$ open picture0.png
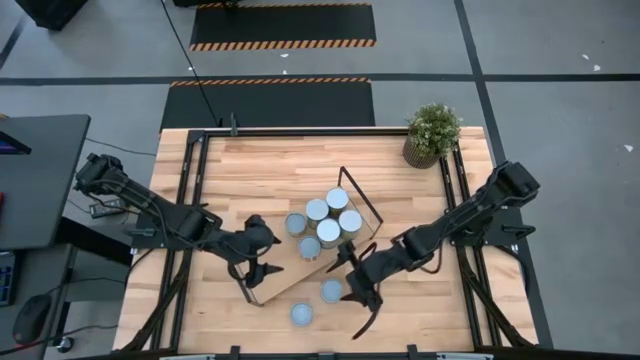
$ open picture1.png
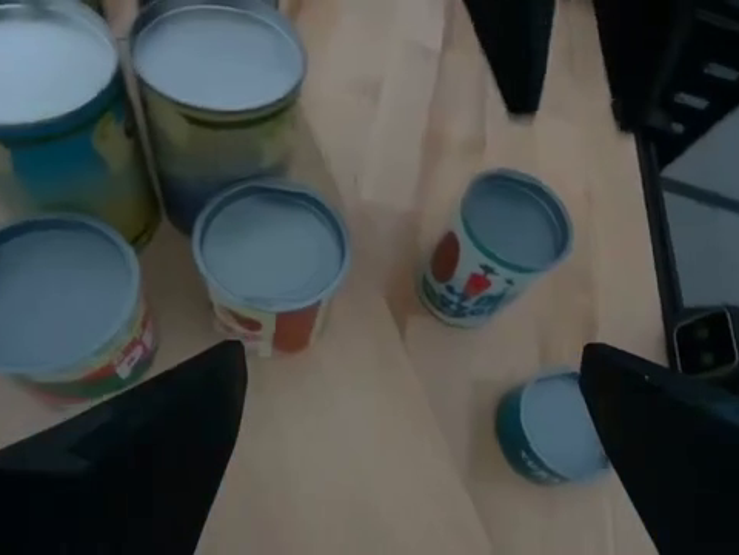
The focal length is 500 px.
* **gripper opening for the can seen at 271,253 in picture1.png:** 6.2 cm
